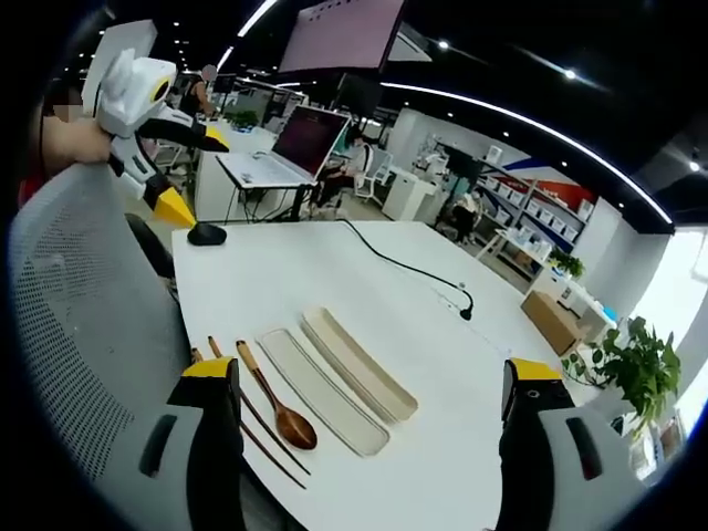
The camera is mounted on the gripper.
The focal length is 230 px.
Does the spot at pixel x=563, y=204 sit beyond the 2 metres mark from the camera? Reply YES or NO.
YES
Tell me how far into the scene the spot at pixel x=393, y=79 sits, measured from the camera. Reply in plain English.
The spot at pixel x=393, y=79 has a depth from the camera of 4.44 metres.
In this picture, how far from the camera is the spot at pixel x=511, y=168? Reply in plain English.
From the look of it, the spot at pixel x=511, y=168 is 4.94 metres from the camera.
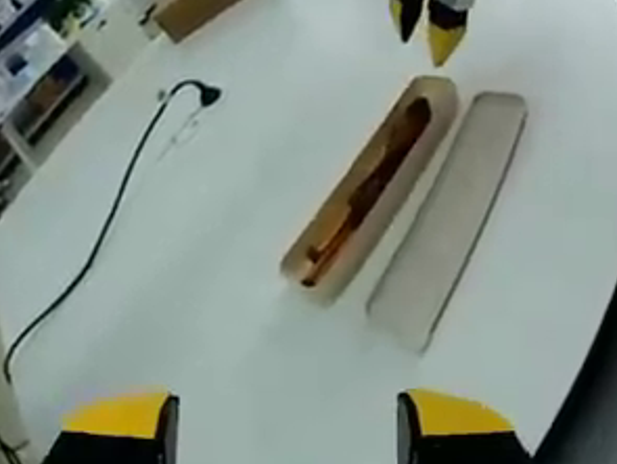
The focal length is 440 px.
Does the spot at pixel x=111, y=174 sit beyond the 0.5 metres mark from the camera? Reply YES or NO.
YES
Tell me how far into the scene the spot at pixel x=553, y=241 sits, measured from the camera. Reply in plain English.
The spot at pixel x=553, y=241 has a depth from the camera of 0.28 metres.
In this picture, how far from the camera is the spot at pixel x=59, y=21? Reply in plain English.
From the look of it, the spot at pixel x=59, y=21 is 2.63 metres from the camera.
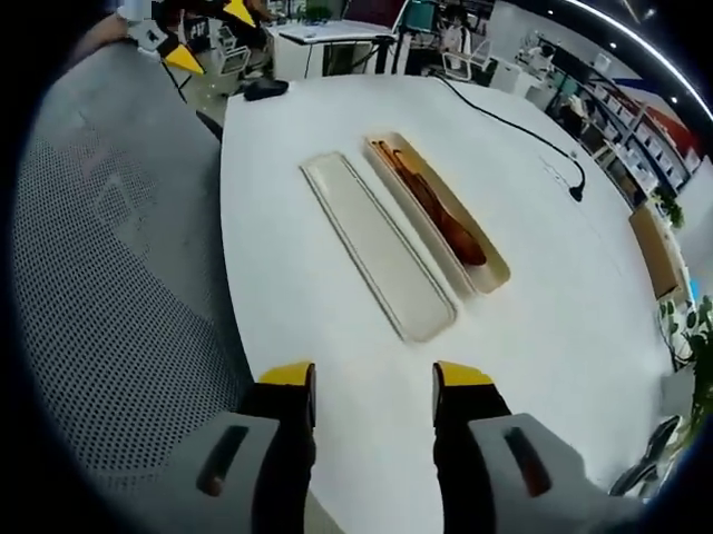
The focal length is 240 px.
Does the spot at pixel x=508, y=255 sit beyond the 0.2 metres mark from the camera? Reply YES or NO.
YES
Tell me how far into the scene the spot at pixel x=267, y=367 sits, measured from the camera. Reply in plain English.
The spot at pixel x=267, y=367 has a depth from the camera of 0.16 metres.
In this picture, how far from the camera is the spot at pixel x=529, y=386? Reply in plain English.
From the look of it, the spot at pixel x=529, y=386 is 0.16 metres from the camera.
